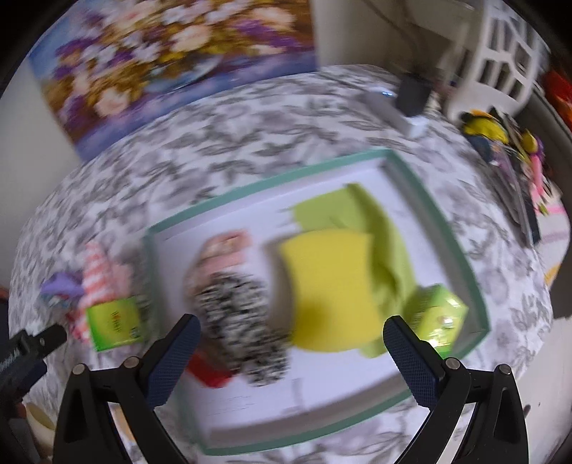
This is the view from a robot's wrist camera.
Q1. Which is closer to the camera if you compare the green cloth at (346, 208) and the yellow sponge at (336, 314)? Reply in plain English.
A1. Comparing how far the green cloth at (346, 208) and the yellow sponge at (336, 314) are from the camera, the nearer is the yellow sponge.

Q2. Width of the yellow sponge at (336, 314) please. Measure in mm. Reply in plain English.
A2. A grasp on the yellow sponge at (336, 314) requires a jaw opening of about 60 mm.

